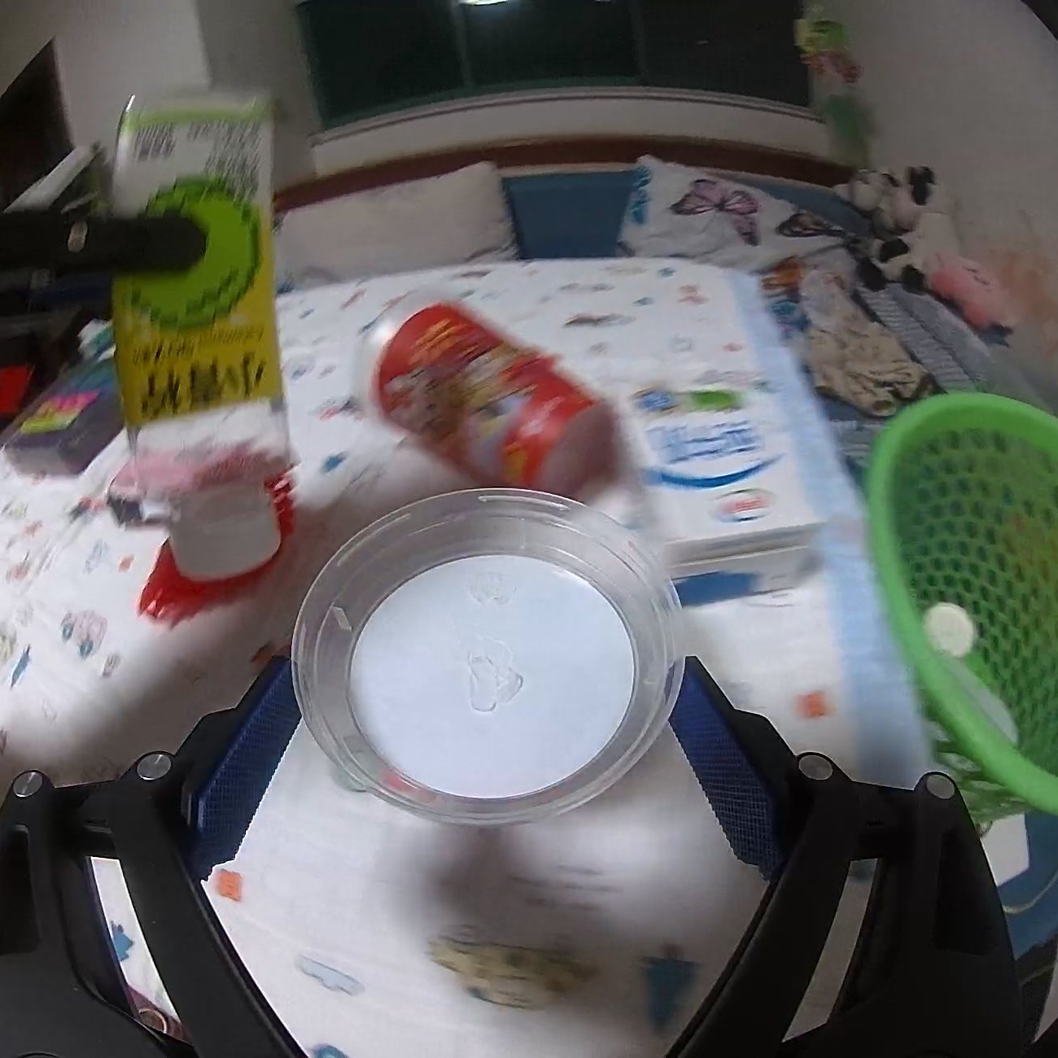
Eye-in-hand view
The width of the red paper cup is 2.5 inches.
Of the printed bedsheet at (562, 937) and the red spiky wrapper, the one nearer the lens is the printed bedsheet.
